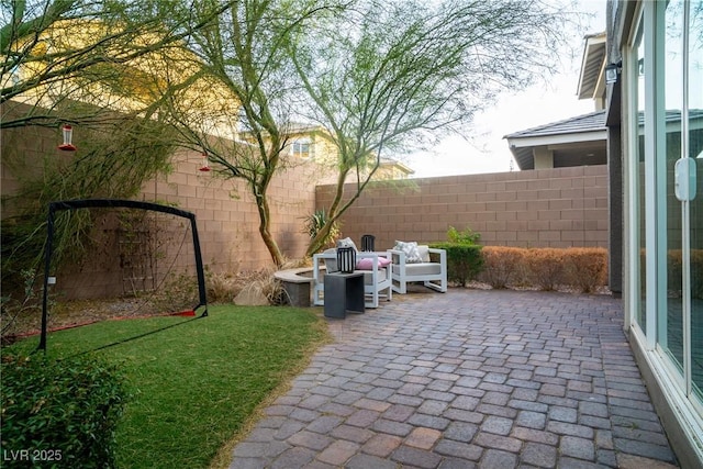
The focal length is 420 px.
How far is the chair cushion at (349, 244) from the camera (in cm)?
591.4
